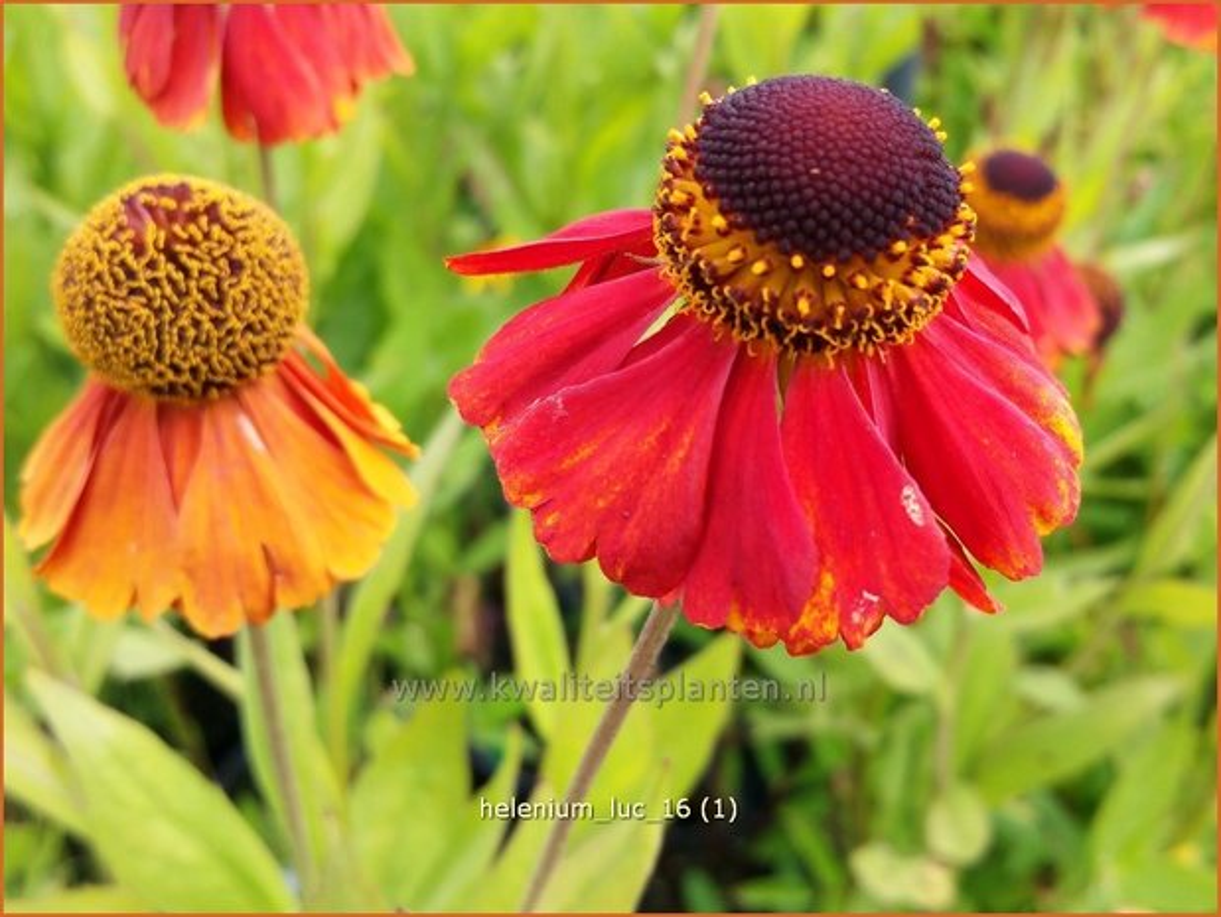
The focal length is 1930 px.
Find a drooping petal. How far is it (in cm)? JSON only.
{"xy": [859, 507], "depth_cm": 11.5}
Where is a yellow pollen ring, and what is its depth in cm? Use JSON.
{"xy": [795, 279], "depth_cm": 11.7}
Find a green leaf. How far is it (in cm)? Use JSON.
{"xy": [381, 590], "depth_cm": 17.2}
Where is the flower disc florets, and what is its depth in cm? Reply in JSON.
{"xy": [811, 215], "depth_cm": 11.6}
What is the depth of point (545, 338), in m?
0.123
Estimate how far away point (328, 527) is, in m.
0.144
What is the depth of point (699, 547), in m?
0.114
